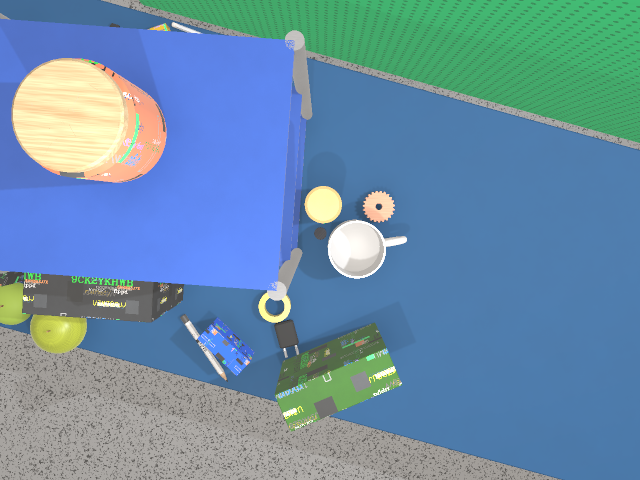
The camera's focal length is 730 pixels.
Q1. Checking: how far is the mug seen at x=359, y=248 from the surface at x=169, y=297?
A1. 30.8 centimetres.

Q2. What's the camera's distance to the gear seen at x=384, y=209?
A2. 114.4 centimetres.

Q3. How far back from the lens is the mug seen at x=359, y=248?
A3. 116.5 centimetres.

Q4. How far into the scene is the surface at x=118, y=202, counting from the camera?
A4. 64.8 centimetres.

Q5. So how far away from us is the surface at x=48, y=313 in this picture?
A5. 95.5 centimetres.

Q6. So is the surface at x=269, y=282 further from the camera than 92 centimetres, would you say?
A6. No.

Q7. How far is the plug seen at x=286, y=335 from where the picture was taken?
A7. 116.2 centimetres.

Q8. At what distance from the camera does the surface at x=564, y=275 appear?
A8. 117.0 centimetres.

